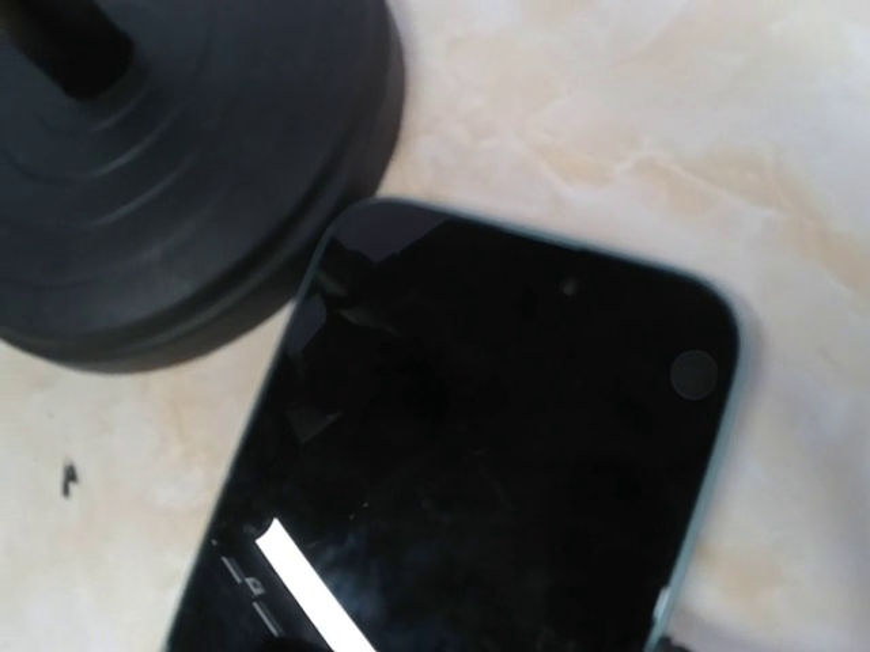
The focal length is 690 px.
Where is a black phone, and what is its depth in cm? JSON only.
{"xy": [481, 447], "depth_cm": 10.1}
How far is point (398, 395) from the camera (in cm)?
10.5
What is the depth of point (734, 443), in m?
0.101
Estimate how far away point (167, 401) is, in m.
0.124
